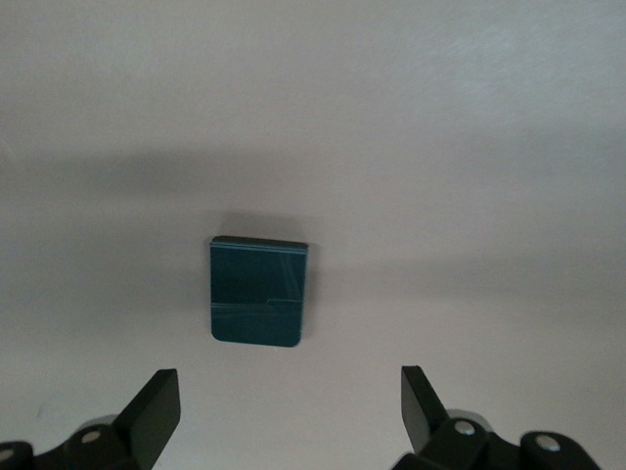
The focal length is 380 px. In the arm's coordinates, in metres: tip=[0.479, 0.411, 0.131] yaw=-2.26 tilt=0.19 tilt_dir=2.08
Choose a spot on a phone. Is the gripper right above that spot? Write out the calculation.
Phone: pixel (258, 292)
Where the gripper would land: (311, 263)
Offset right in the image ≈ -0.039 m
Offset up in the image ≈ -0.016 m
Image right, in the arm's axes = (cos(yaw), sin(yaw)) = (cos(-2.26), sin(-2.26)) = (-0.636, -0.772)
Image up, in the arm's axes = (-sin(yaw), cos(yaw)) = (0.772, -0.636)
Move = offset right × image right + offset up × image up = -0.039 × (-0.636, -0.772) + (-0.016) × (0.772, -0.636) = (0.012, 0.040) m
New position = tip + move = (0.479, 0.411) + (0.012, 0.040) = (0.491, 0.451) m
Distance to move = √(0.012² + 0.040²) = 0.042 m
Lined up (within 0.02 m)? 0.042 ≥ 0.02, so no
